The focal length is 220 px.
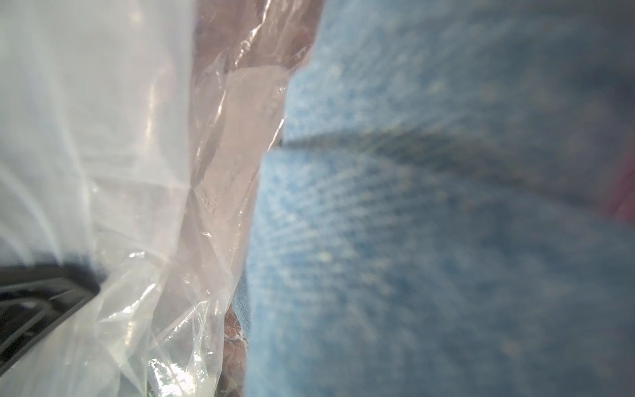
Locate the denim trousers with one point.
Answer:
[412,240]

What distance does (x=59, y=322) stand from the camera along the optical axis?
0.088 metres

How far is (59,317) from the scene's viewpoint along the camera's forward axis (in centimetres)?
8.6

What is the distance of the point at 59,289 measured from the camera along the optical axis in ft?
0.261

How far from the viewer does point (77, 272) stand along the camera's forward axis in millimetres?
83
